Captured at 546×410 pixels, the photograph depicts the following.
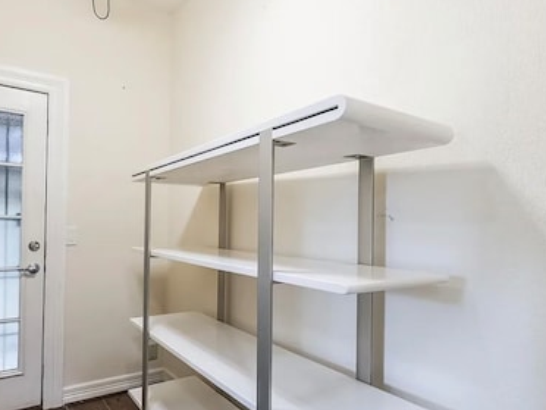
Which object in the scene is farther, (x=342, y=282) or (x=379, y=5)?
(x=379, y=5)

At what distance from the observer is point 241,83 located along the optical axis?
201 centimetres

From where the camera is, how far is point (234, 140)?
1.12 m

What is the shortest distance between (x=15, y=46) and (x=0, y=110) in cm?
40

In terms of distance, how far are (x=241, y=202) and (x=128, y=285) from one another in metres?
1.09

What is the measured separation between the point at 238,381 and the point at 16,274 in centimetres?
168

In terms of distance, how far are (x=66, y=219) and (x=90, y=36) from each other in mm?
1202

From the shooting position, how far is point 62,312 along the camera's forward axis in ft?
7.06

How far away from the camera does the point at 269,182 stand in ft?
3.24

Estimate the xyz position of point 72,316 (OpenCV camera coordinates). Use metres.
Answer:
(-1.29, 0.72, 2.20)

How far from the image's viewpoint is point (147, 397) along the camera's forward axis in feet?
5.65

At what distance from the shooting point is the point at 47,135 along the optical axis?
85.3 inches

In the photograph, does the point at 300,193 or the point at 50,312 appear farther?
the point at 50,312

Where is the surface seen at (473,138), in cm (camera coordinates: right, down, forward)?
(56, -18, 112)

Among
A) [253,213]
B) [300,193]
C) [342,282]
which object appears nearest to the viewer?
[342,282]

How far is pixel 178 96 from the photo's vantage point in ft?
8.49

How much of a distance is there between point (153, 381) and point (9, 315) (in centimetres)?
104

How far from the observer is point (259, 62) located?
6.22 ft

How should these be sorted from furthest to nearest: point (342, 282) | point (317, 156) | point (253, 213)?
1. point (253, 213)
2. point (317, 156)
3. point (342, 282)

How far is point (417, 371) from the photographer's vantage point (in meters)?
1.18

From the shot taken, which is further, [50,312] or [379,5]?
[50,312]

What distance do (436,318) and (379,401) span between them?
1.02ft

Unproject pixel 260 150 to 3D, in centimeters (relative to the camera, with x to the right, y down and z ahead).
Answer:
(-4, -14, 101)
